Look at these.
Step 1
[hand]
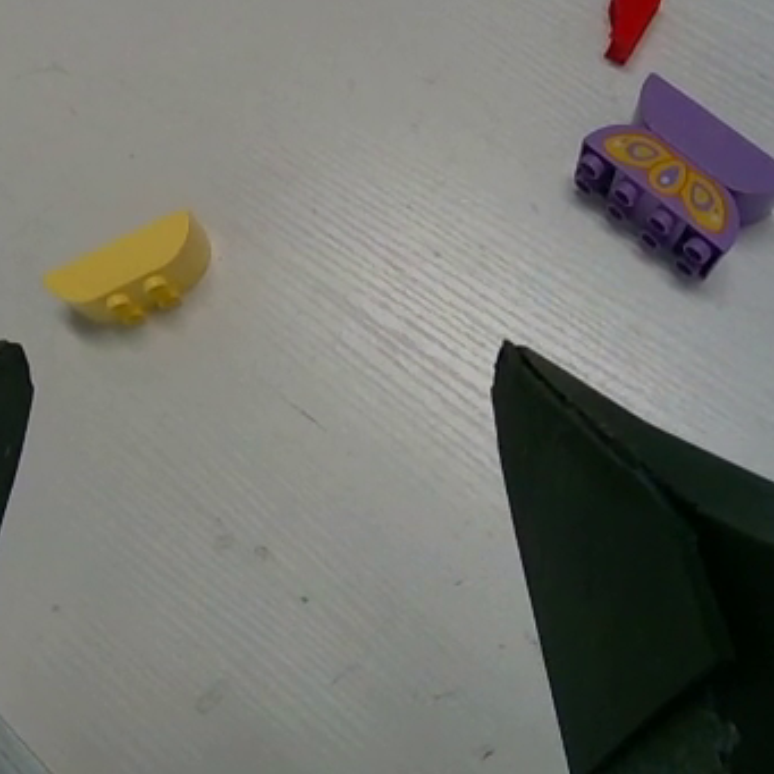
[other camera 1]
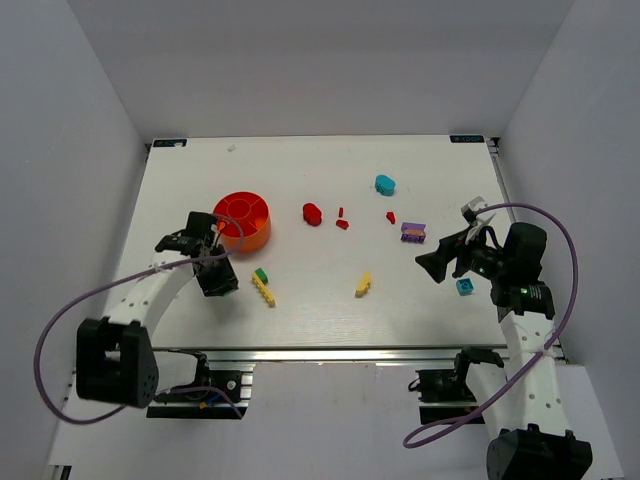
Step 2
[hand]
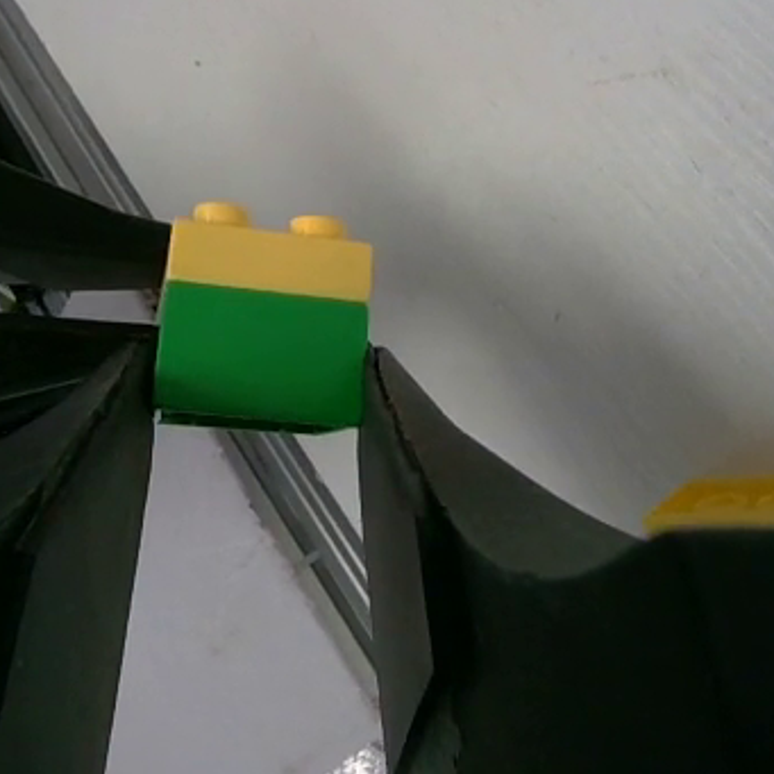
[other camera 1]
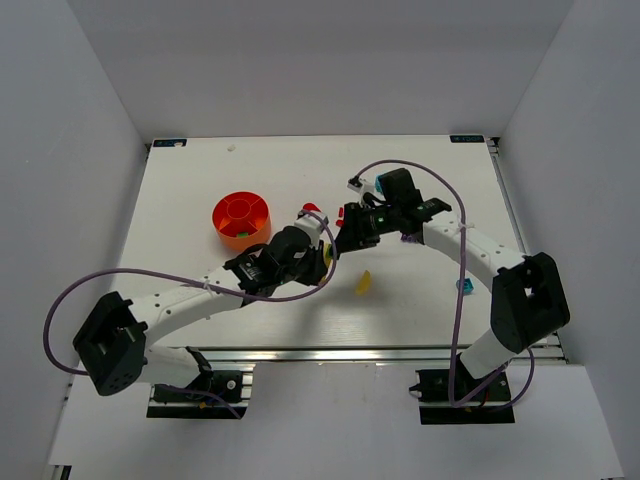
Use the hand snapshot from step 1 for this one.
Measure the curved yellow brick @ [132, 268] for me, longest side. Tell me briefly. The overall length of the curved yellow brick @ [132, 268] works out to 6.0 centimetres.
